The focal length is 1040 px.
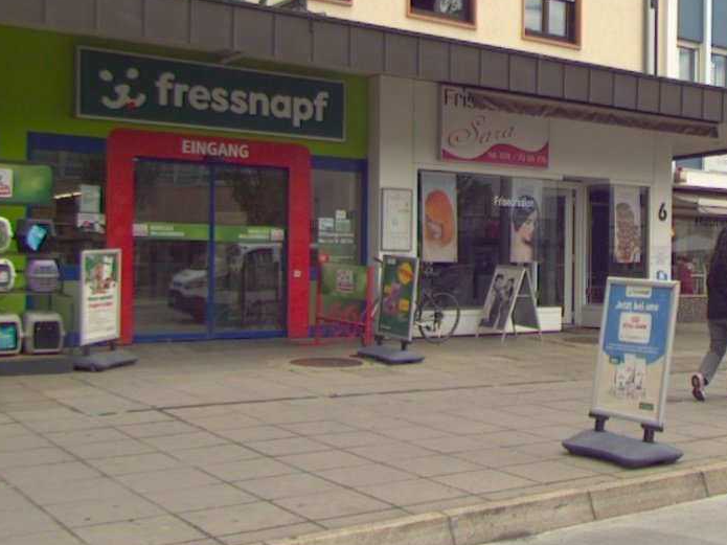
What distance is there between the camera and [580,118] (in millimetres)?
15803

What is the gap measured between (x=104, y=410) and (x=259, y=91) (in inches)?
231

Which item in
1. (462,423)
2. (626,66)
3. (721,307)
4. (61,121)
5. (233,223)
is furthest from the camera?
(233,223)

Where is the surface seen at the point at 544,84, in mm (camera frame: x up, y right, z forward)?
(2323, 2317, 13068)

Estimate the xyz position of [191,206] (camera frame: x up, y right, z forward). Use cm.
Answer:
(117, -304, 1955)

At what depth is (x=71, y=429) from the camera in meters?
7.65

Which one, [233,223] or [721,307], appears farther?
[233,223]

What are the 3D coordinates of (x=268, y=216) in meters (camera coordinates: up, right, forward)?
(0.87, -1.46, 16.89)

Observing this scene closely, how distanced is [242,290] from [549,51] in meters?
7.58

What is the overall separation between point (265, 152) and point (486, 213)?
8058 millimetres

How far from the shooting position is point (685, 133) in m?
18.0

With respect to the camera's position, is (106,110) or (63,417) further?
(106,110)

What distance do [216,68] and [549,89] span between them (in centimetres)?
413

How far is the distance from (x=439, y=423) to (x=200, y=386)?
8.78 feet

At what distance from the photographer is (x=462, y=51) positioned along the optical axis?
12394 millimetres

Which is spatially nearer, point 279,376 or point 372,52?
point 279,376

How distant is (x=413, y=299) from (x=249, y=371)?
3.85m

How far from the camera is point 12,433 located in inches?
296

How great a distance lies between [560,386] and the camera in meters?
10.0

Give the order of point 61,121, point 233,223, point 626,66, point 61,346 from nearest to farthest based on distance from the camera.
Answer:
point 61,346
point 61,121
point 626,66
point 233,223

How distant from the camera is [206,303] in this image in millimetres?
15340

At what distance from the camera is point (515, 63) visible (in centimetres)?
1282

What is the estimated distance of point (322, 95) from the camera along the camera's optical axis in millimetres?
13694
